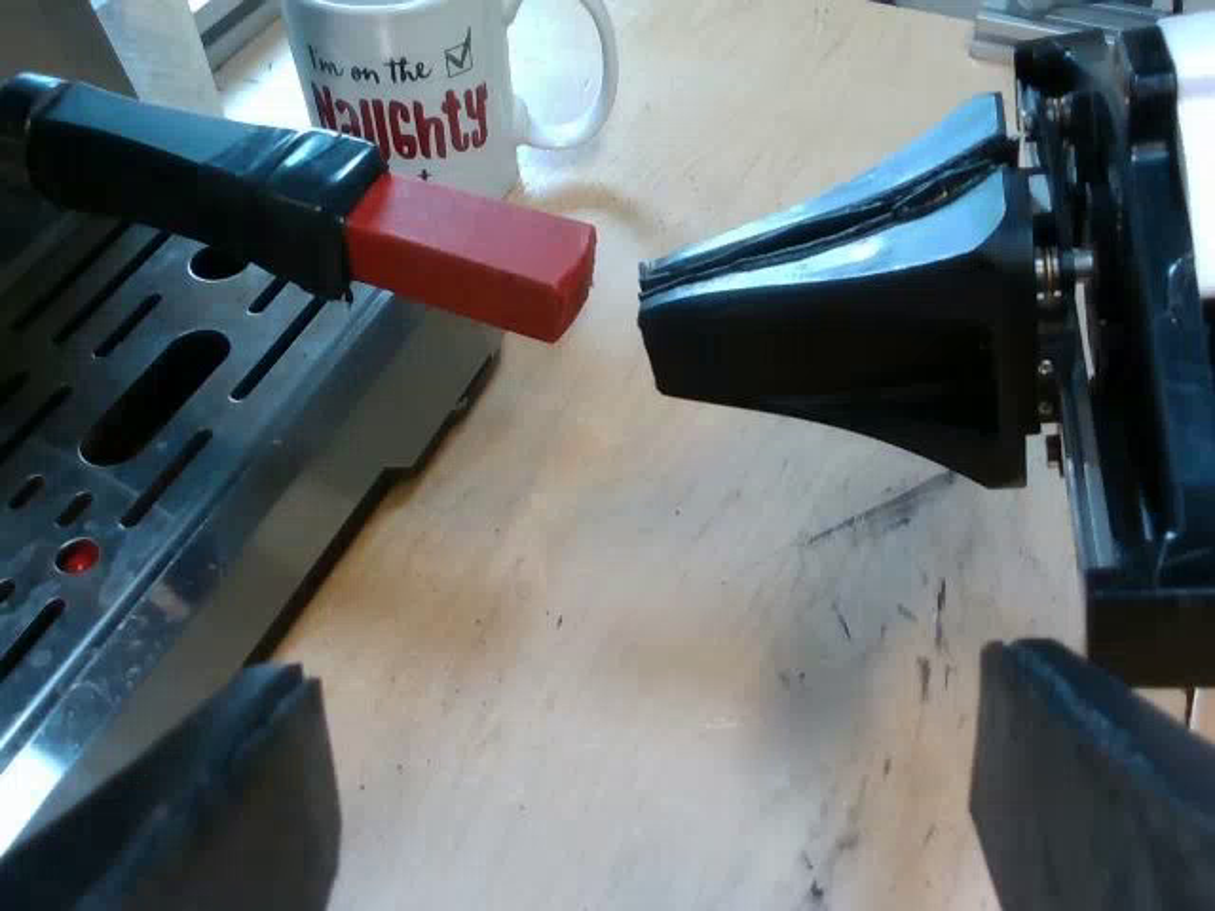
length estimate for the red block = 4.8 cm.
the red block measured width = 2.3 cm.
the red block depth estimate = 21.9 cm.
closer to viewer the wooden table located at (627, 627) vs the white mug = The wooden table.
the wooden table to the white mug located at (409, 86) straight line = 21.5 cm.
